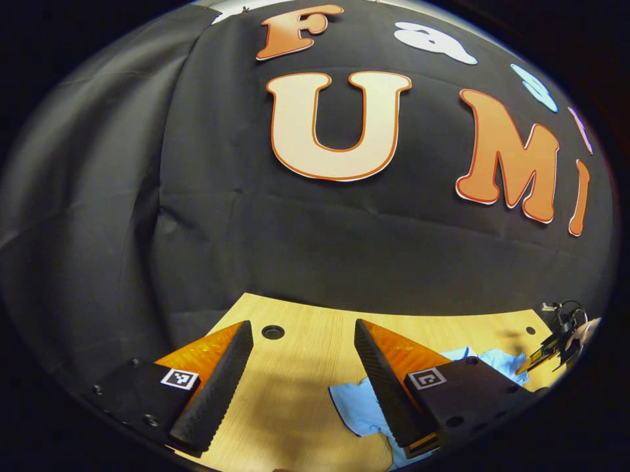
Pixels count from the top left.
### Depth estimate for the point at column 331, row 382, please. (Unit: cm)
about 31.9 cm

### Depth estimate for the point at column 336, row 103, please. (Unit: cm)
about 37.2 cm

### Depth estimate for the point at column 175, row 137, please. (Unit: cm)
about 37.3 cm

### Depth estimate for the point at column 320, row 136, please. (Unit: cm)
about 41.2 cm

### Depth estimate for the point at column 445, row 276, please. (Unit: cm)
about 44.7 cm

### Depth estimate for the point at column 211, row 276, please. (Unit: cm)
about 53.0 cm

